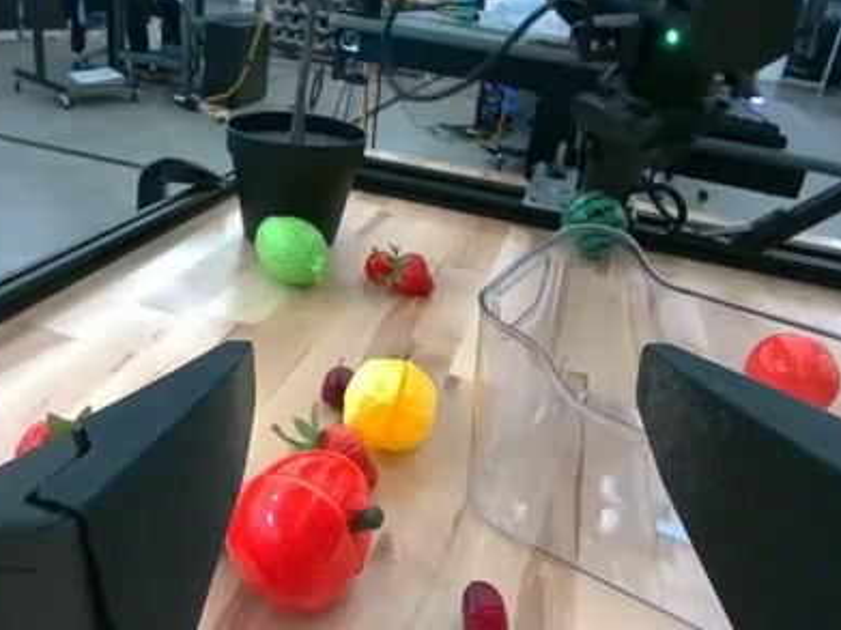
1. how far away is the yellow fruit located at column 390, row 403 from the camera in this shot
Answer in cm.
36.1
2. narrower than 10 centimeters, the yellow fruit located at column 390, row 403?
Yes.
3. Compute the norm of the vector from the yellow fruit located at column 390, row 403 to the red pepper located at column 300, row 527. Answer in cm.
11.1
